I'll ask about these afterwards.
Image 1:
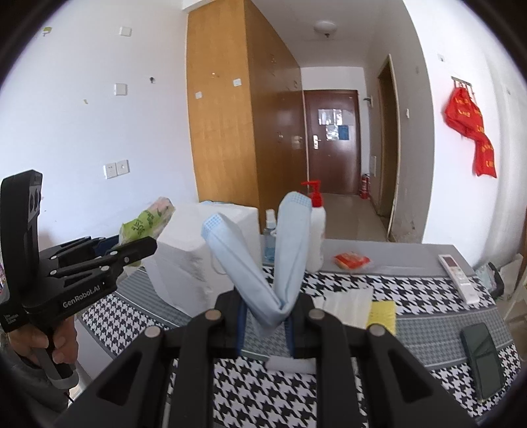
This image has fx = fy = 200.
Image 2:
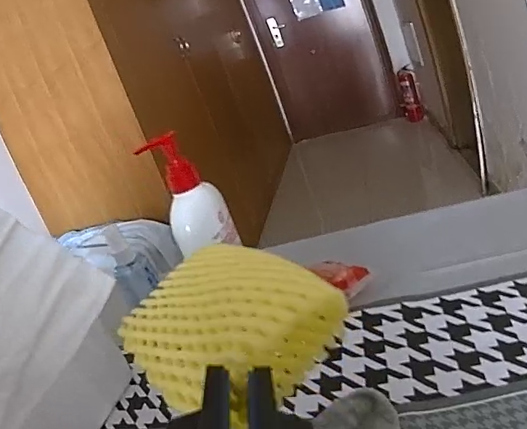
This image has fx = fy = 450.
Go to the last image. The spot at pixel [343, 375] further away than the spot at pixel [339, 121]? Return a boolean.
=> False
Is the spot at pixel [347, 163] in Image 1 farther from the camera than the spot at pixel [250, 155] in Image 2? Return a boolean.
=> True
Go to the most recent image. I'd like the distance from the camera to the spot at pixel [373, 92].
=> 367.3 cm.
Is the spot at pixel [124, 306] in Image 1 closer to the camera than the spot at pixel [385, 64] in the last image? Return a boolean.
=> True
